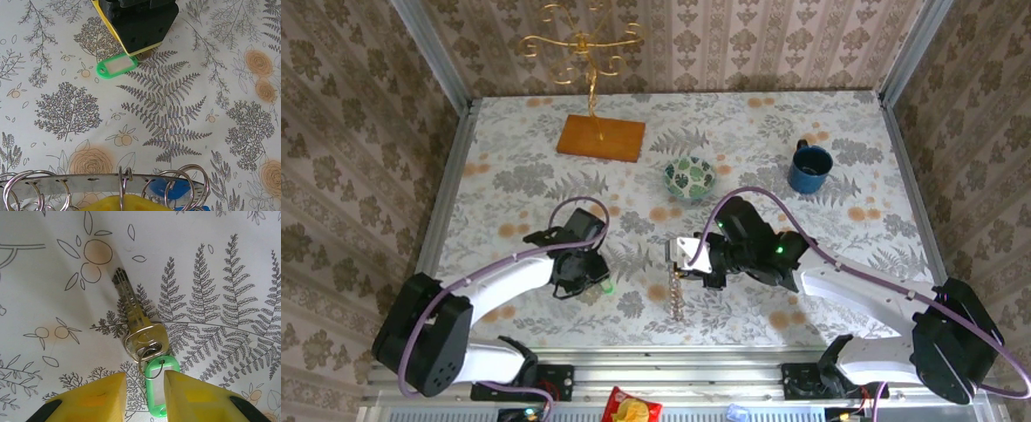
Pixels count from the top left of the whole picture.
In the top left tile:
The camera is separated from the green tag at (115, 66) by 27.1 cm.
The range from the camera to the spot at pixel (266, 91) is 31.8 cm.
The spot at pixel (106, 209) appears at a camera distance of 7.8 cm.
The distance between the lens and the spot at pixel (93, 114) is 24.2 cm.
